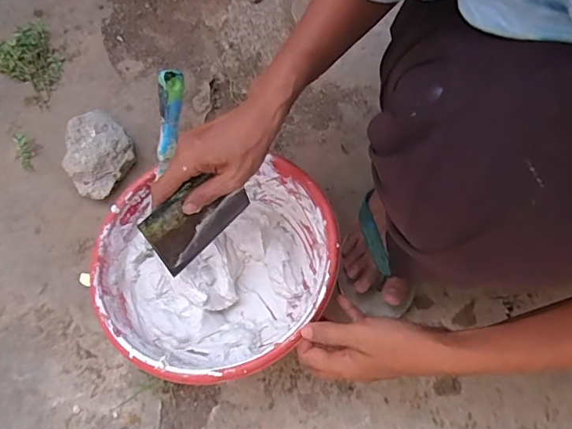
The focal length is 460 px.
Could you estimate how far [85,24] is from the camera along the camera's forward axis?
27.51 inches

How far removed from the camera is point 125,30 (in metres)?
0.705

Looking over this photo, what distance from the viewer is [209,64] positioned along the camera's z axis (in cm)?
68.2

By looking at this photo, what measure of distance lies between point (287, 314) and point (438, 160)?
34.7 cm

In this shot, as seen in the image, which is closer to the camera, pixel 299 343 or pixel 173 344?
pixel 299 343

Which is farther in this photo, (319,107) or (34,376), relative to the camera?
(319,107)

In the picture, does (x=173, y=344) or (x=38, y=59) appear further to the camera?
(x=38, y=59)

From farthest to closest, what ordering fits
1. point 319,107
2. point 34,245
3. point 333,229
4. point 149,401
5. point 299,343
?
point 319,107 > point 34,245 > point 149,401 > point 333,229 > point 299,343

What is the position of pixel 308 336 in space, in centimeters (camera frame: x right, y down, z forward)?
(2.0, 11.0, 42.2)

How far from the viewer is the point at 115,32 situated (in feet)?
2.299

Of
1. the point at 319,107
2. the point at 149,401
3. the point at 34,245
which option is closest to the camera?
the point at 149,401

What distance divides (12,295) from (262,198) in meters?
0.333

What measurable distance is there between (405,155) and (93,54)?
614mm

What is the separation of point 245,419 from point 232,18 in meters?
0.568

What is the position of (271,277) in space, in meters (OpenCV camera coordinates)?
(-0.017, 0.072, 0.532)

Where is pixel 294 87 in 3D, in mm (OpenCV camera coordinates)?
(7, -111, 406)

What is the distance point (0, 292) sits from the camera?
1.823 ft

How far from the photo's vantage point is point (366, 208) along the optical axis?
1.923ft

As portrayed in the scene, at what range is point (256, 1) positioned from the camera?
72.3cm

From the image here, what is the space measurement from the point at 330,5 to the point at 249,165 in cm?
15.3

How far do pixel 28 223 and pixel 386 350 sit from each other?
47.4cm

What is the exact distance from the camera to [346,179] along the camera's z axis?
0.630 metres

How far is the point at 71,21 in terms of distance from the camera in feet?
2.284
